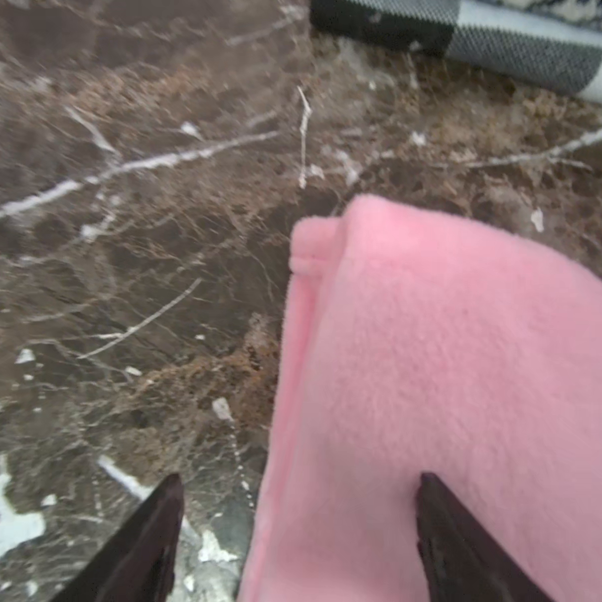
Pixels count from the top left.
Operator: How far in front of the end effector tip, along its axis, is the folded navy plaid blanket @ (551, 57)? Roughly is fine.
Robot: 6 inches
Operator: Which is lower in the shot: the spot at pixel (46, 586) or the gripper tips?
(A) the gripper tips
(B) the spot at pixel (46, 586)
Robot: B
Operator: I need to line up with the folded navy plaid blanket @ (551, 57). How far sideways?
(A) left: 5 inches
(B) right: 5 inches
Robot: B
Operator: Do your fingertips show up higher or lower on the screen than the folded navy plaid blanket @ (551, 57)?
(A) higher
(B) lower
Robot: B
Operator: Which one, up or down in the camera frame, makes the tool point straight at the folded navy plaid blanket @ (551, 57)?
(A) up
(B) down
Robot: A
